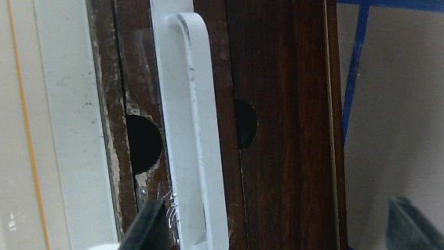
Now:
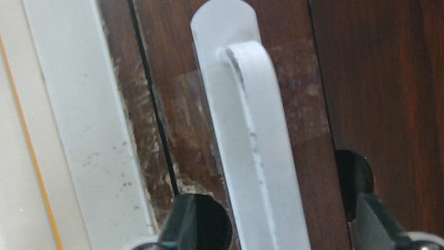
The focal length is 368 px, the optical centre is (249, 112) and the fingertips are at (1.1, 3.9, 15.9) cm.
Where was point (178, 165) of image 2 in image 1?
[129, 93]
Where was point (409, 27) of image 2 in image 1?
[285, 25]
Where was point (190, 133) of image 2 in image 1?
[140, 71]
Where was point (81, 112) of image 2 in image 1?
[60, 45]
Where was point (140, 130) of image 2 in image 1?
[106, 63]
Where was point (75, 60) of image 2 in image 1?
[62, 5]
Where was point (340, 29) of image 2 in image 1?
[244, 19]
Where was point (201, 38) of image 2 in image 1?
[155, 6]
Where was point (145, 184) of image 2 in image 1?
[105, 103]
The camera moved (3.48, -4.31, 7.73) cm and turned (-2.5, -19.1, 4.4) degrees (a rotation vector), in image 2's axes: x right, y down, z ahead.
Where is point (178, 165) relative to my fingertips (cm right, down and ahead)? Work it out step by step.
In image 1: (129, 93)
Lens distortion: small
Without the rotation = (129, 93) rotated by (2.5, 19.1, -4.4) degrees = (254, 82)
Parallax in y = 82 − 165 = -83 px
Pixels from centre = 82 − 112 = -30 px
Depth = (focal length × move down − pixels from centre × move ahead) / parallax = (368 × (-4.31) − (-30) × 7.73) / (-83) = (-1586.08 − (-231.9)) / (-83) = -1354.18 / (-83) = 16.3 cm
Right of the camera = (x − centre x) × depth / focal length = (178 − 249) × 16.3 / 368 = -3.1 cm
Down from the camera = (y − centre y) × depth / focal length = (165 − 112) × 16.3 / 368 = 2.3 cm
Offset = (right, down, depth) − fingertips = (-3.1, 2.3, 16.3) − (1.1, 3.9, 15.9) = (-4.2, -1.6, 0.4) cm
Between the fingers? maybe
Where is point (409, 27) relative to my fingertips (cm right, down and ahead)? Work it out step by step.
In image 1: (285, 25)
Lens distortion: small
Without the rotation = (285, 25) rotated by (2.5, 19.1, -4.4) degrees = (411, -9)
Parallax in y = -9 − 27 = -36 px
Pixels from centre = -9 − 112 = -121 px
Depth = (focal length × move down − pixels from centre × move ahead) / parallax = (368 × (-4.31) − (-121) × 7.73) / (-36) = (-1586.08 − (-935.33)) / (-36) = -650.75 / (-36) = 18.1 cm
Right of the camera = (x − centre x) × depth / focal length = (409 − 249) × 18.1 / 368 = 7.9 cm
Down from the camera = (y − centre y) × depth / focal length = (27 − 112) × 18.1 / 368 = -4.2 cm
Offset = (right, down, depth) − fingertips = (7.9, -4.2, 18.1) − (1.1, 3.9, 15.9) = (6.8, -8.1, 2.2) cm
Between the fingers? no
